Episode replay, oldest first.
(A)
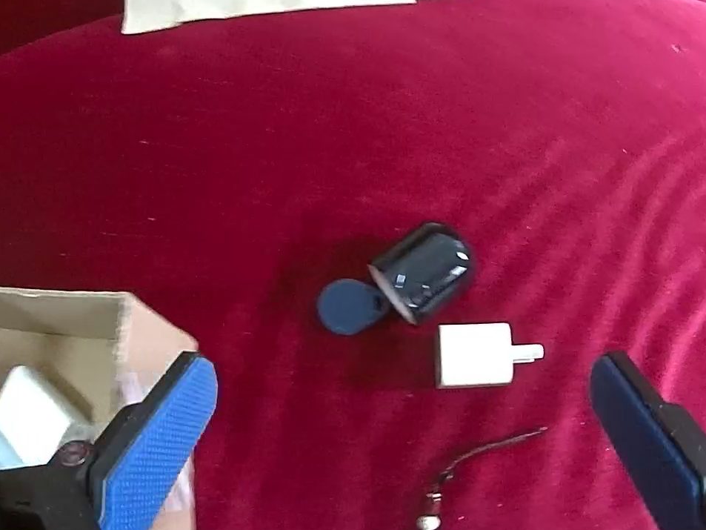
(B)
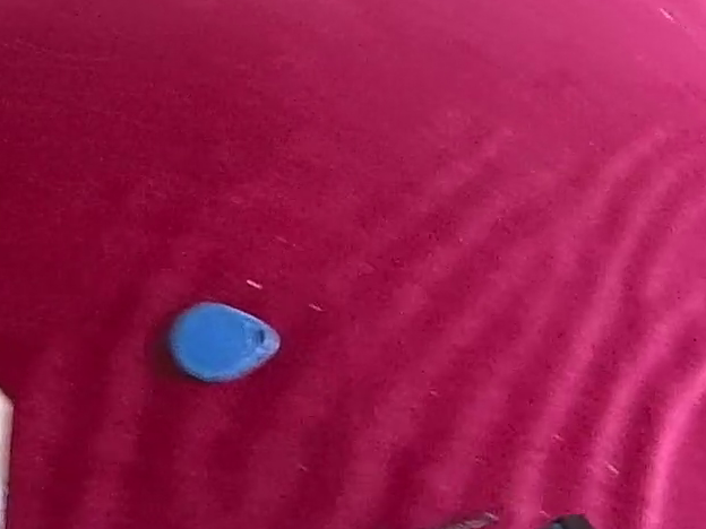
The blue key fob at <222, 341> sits 23.5 cm from the camera.
